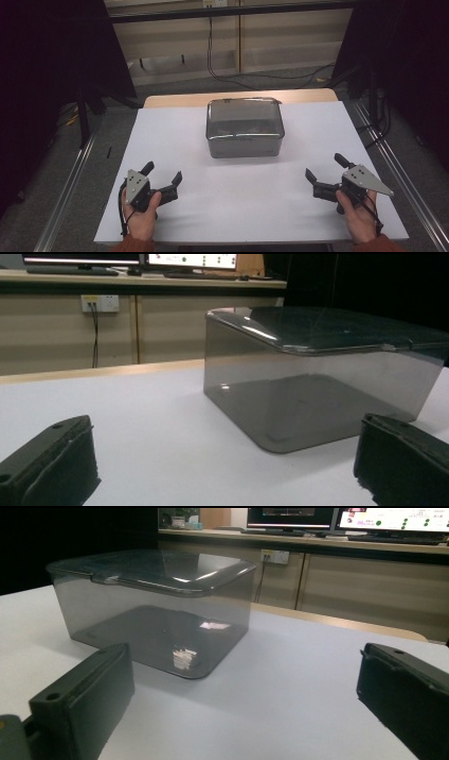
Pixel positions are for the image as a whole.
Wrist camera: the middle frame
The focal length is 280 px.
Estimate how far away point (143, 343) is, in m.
1.53
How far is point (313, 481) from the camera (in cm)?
22.6
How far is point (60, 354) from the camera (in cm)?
135.2
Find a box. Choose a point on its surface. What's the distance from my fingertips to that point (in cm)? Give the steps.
Where the fingertips would meet: at (222, 424), depth ≈ 11.2 cm
Box: at (322, 370), depth ≈ 21.8 cm
Forward = object depth - fingertip depth = 21.8 - 11.2 = 10.6 cm
Right of the fingertips ≈ 8.9 cm
Down from the fingertips ≈ -3.6 cm
Total distance = √(forward² + right² + down²) = √(10.6² + 8.9² + (-3.6)²) = 14.3 cm
